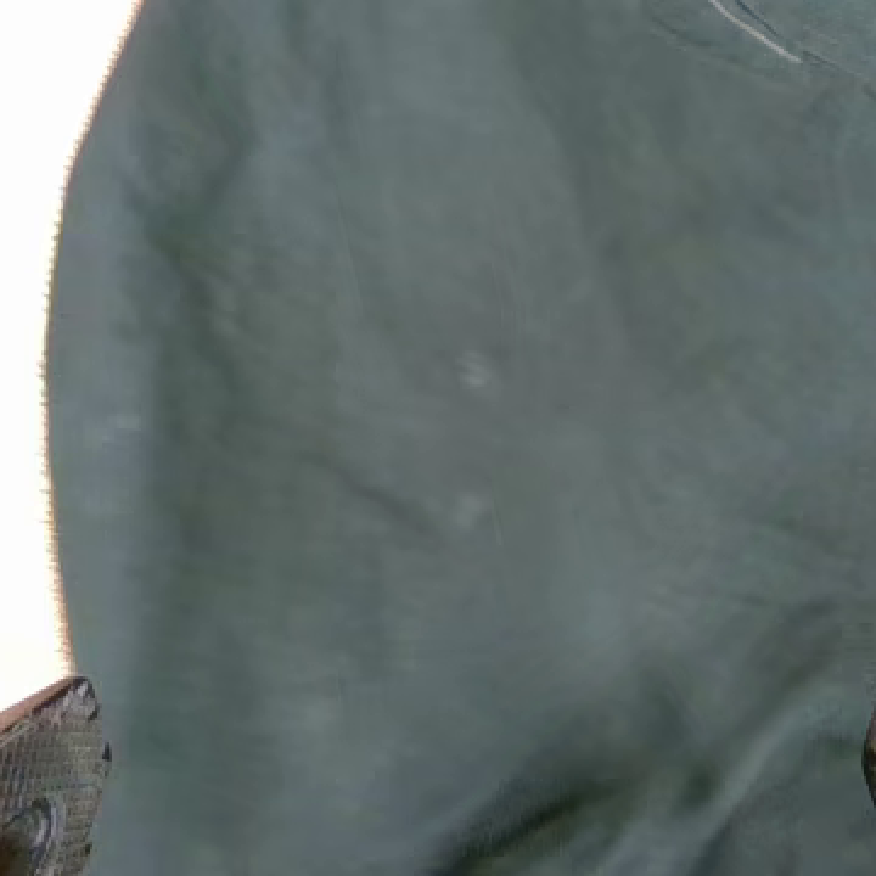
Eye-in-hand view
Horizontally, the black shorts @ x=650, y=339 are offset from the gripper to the right.
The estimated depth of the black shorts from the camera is 258 millimetres.
